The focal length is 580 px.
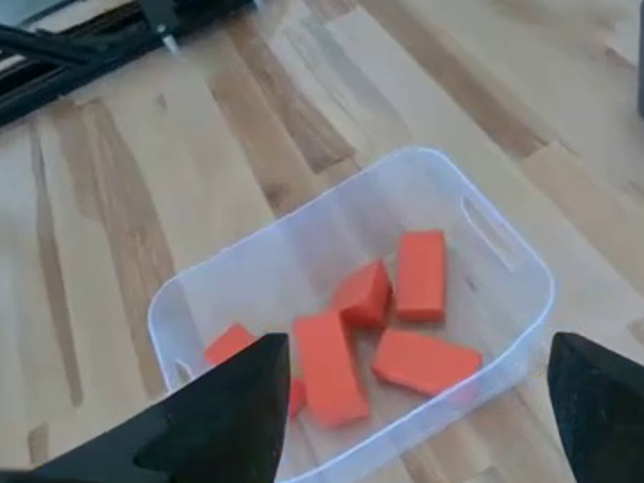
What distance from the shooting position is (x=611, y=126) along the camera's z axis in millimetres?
414

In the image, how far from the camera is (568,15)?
499mm

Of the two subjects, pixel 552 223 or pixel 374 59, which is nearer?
pixel 552 223

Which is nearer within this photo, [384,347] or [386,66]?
[384,347]

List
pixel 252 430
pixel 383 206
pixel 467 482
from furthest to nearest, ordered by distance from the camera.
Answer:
1. pixel 383 206
2. pixel 467 482
3. pixel 252 430

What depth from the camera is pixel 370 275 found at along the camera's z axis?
355mm

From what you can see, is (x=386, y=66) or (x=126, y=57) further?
(x=126, y=57)

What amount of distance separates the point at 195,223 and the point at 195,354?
0.15m

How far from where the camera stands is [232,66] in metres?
0.60

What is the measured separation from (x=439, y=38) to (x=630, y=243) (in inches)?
10.75

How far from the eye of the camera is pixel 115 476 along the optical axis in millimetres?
58

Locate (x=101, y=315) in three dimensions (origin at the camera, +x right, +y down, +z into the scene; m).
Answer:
(-0.168, 0.058, 0.452)

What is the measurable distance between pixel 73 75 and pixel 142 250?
275 mm

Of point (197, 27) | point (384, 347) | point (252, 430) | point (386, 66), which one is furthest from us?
point (197, 27)

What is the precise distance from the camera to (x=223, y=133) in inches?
21.17

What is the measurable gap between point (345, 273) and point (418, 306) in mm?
73

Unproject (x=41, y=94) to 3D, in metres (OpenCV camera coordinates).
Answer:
(-0.300, -0.157, 0.646)

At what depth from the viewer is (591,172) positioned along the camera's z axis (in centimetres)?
39.6

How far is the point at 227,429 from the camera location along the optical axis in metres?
0.07

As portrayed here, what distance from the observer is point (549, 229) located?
379mm

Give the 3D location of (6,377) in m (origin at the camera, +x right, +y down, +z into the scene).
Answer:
(-0.236, 0.103, 0.443)

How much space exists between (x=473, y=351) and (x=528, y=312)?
2.03 inches

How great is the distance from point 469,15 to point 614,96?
17.2cm
